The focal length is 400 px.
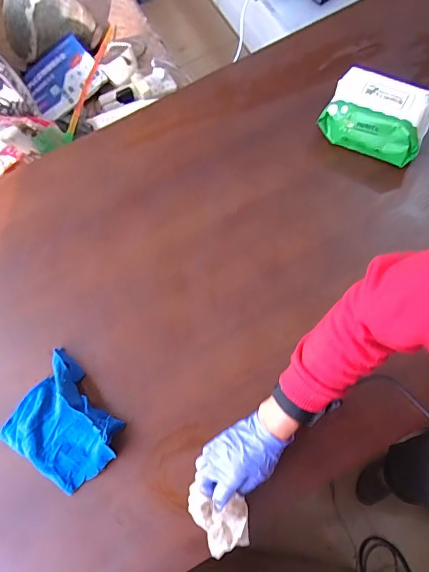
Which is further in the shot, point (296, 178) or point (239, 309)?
point (296, 178)

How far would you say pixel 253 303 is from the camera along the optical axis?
27.15 inches

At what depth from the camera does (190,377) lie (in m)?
0.64

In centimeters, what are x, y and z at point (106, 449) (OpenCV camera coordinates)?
(-16.1, 25.1, 58.1)

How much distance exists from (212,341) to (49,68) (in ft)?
3.78

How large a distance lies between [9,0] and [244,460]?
1.41 m

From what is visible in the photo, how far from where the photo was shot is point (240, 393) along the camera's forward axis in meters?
0.64

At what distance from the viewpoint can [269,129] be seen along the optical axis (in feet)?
2.78

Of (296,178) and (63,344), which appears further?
(296,178)

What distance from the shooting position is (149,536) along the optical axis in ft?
1.75

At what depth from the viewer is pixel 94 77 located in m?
1.40

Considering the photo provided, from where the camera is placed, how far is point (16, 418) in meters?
0.62

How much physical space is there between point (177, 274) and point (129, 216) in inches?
5.88

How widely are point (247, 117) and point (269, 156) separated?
95 millimetres

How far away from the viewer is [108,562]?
524 mm

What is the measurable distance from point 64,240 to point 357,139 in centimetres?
55.2

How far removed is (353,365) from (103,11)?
1722mm

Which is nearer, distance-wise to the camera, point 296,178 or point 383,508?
point 296,178

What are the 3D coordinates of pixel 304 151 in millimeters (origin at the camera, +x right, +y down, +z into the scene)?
(176, -239, 824)

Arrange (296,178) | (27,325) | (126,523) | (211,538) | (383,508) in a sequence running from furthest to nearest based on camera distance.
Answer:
(383,508), (296,178), (27,325), (126,523), (211,538)

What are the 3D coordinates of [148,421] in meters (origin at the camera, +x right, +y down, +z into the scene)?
(-0.102, 0.219, 0.616)

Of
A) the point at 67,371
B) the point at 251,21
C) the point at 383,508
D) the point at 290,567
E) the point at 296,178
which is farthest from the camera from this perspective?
the point at 251,21

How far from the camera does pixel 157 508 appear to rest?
553 millimetres
